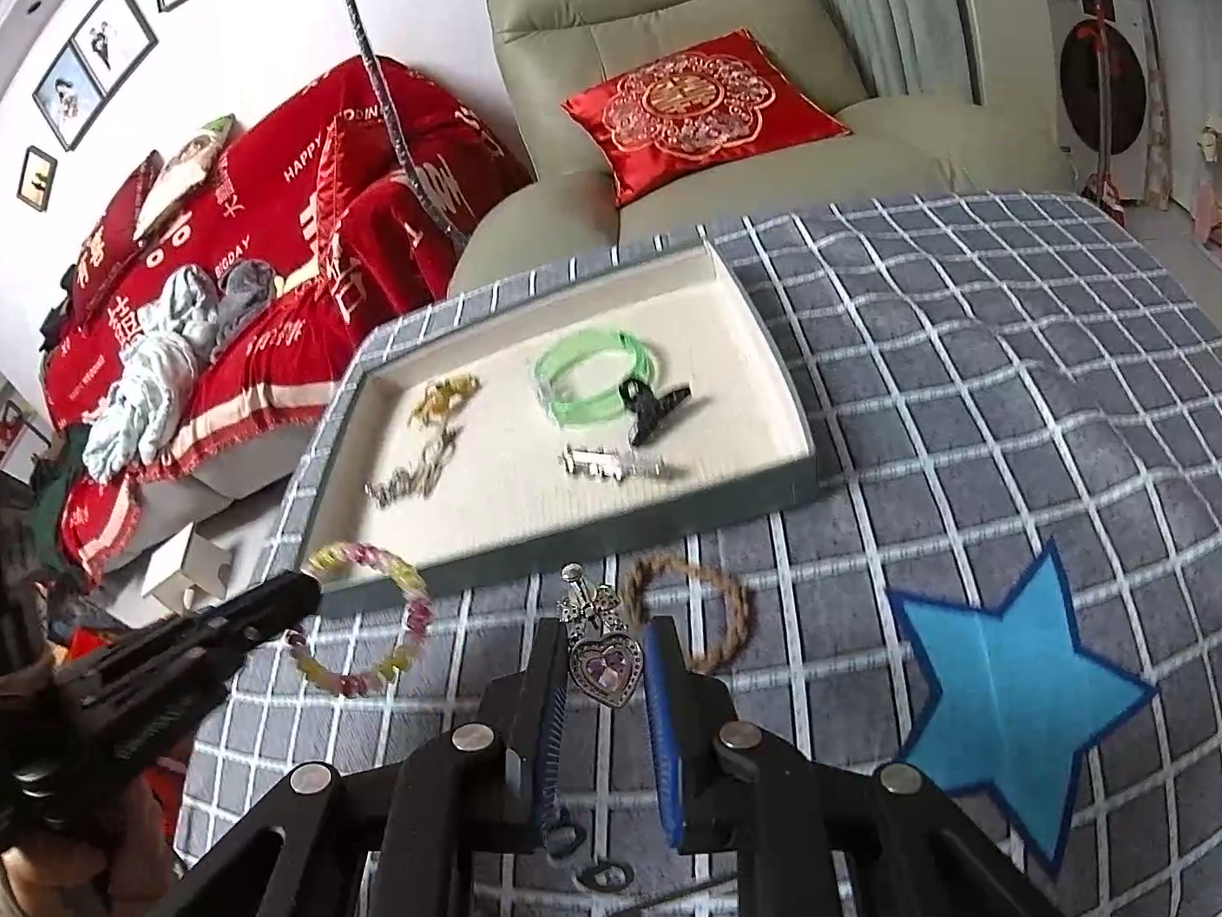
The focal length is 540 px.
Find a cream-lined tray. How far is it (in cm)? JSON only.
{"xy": [502, 514], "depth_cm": 28.7}
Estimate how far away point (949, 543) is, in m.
0.19
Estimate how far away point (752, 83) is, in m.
0.69
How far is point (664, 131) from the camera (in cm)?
71.2
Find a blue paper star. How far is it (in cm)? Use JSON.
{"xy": [1017, 706], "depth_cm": 14.3}
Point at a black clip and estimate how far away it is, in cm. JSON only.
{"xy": [651, 408], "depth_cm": 27.4}
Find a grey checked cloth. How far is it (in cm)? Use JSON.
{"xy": [1003, 372], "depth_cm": 22.0}
